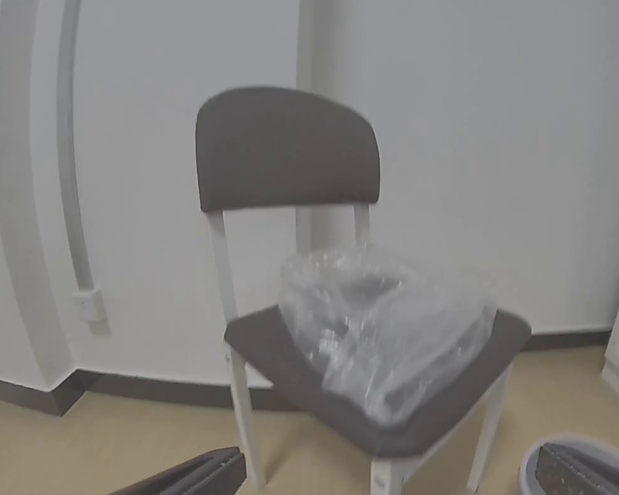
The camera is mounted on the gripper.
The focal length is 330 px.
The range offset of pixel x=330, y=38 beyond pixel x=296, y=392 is 0.575 m.
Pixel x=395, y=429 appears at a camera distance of 0.263 m.
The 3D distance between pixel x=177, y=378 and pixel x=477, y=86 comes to 1.283 m.
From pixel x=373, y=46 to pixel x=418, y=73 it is 0.159 m.
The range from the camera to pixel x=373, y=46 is 0.904 m.
